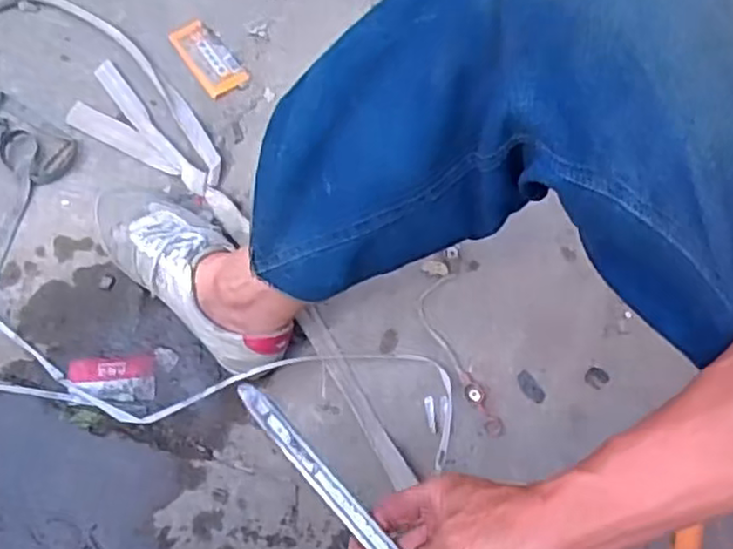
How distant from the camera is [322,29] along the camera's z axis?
88.2 centimetres

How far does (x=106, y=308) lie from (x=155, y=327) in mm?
61

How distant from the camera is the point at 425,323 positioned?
29.26 inches

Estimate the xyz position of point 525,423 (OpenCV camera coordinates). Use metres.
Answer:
(0.161, 0.151, 0.707)

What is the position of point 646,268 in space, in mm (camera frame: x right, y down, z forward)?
(171, -3, 432)

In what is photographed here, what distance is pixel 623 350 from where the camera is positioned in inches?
28.91

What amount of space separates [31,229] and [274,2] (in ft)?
1.326

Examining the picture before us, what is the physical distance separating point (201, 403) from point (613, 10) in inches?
21.02

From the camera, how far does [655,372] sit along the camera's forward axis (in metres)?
0.717

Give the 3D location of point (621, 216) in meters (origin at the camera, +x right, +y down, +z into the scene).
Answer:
(0.151, -0.034, 0.419)

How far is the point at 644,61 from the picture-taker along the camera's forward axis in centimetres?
36.0

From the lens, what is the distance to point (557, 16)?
0.368 m

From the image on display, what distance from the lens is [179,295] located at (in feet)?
2.255

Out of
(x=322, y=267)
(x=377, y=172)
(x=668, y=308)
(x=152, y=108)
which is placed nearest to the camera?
(x=668, y=308)

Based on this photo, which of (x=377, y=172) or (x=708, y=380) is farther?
(x=377, y=172)

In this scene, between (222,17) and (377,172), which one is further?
(222,17)

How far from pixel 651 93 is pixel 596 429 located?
16.75 inches

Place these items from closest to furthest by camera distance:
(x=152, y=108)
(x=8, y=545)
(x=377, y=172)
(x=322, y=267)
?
1. (x=377, y=172)
2. (x=322, y=267)
3. (x=8, y=545)
4. (x=152, y=108)

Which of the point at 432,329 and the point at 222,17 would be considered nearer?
the point at 432,329

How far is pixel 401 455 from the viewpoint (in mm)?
697

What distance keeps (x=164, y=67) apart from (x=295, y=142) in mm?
411

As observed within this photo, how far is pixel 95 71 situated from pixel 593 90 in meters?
0.673

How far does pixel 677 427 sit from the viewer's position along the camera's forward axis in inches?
15.13
